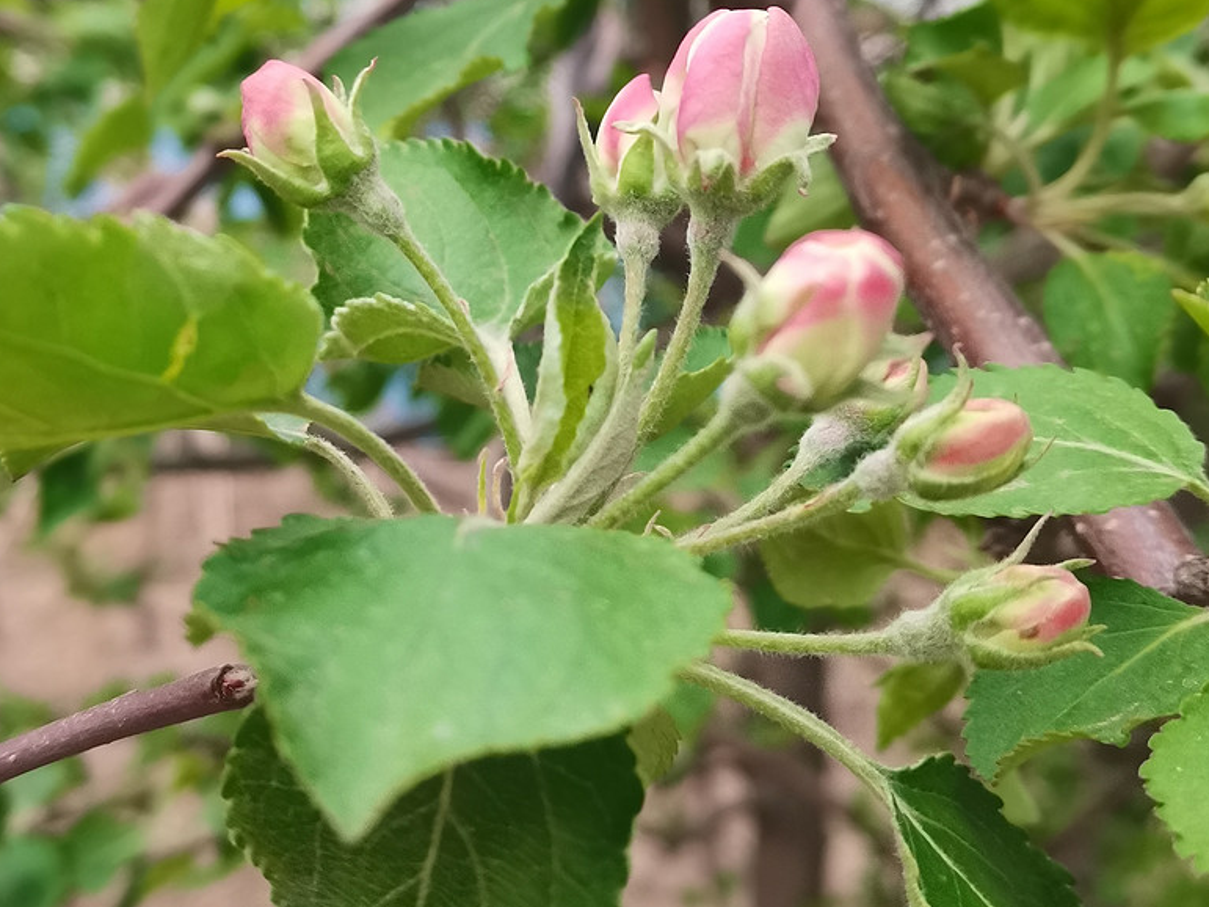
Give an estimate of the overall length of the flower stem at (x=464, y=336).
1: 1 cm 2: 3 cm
2
